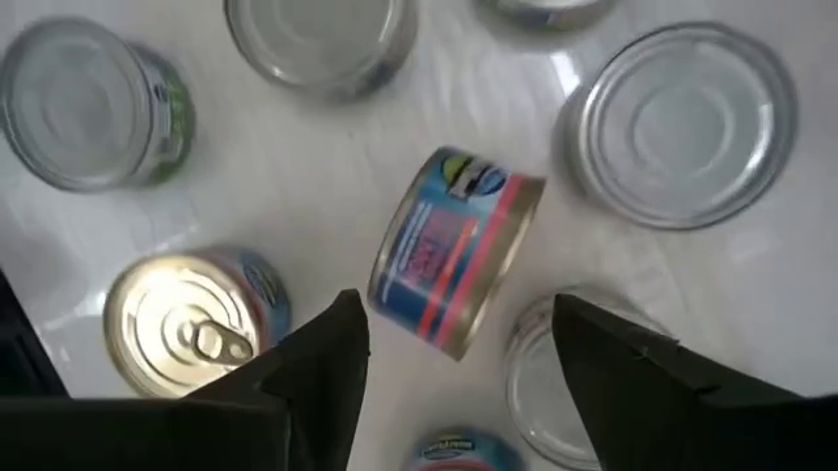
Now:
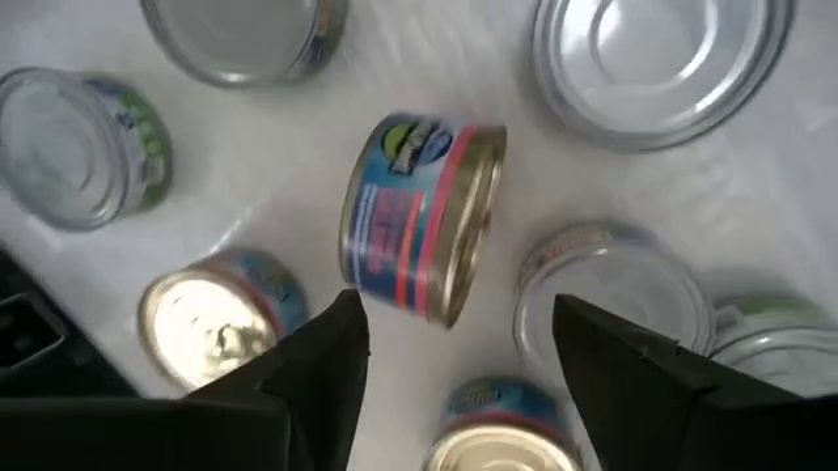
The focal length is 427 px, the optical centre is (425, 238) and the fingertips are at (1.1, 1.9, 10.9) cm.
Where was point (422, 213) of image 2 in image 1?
[471, 240]
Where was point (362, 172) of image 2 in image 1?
[418, 189]
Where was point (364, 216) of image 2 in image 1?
[413, 230]
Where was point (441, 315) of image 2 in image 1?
[459, 348]
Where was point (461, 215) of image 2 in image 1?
[507, 251]
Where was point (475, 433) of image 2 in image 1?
out of view
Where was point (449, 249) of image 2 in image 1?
[489, 283]
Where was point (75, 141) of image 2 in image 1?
[97, 101]
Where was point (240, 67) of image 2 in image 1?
[295, 67]
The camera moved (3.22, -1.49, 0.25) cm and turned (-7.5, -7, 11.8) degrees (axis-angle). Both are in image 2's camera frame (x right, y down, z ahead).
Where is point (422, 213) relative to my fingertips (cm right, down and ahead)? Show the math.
Match in image 1: (471, 240)
Lens distortion: small
Without the rotation = (471, 240) rotated by (7.5, 7, -11.8) degrees = (519, 168)
Parallax in x = 519 − 422 = 97 px
Pixels from centre = 519 − 425 = 94 px
Depth = (focal length × move right − pixels from centre × move ahead) / parallax = (427 × 3.22 − 94 × 0.25) / 97 = (1374.94 − 23.5) / 97 = 1351.44 / 97 = 13.9 cm
Right of the camera = (x − centre x) × depth / focal length = (422 − 425) × 13.9 / 427 = -0.1 cm
Down from the camera = (y − centre y) × depth / focal length = (213 − 238) × 13.9 / 427 = -0.8 cm
Offset = (right, down, depth) − fingertips = (-0.1, -0.8, 13.9) − (1.1, 1.9, 10.9) = (-1.2, -2.7, 3.0) cm
Would closing now pinch that exact spot? no
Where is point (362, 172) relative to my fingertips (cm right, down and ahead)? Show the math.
Match in image 1: (418, 189)
Lens distortion: small
Without the rotation = (418, 189) rotated by (7.5, 7, -11.8) degrees = (454, 128)
Parallax in x = 454 − 362 = 92 px
Pixels from centre = 454 − 425 = 29 px
Depth = (focal length × move right − pixels from centre × move ahead) / parallax = (427 × 3.22 − 29 × 0.25) / 92 = (1374.94 − 7.25) / 92 = 1367.69 / 92 = 14.9 cm
Right of the camera = (x − centre x) × depth / focal length = (362 − 425) × 14.9 / 427 = -2.2 cm
Down from the camera = (y − centre y) × depth / focal length = (172 − 238) × 14.9 / 427 = -2.3 cm
Offset = (right, down, depth) − fingertips = (-2.2, -2.3, 14.9) − (1.1, 1.9, 10.9) = (-3.3, -4.2, 4.0) cm
Would closing now pinch that exact spot? no
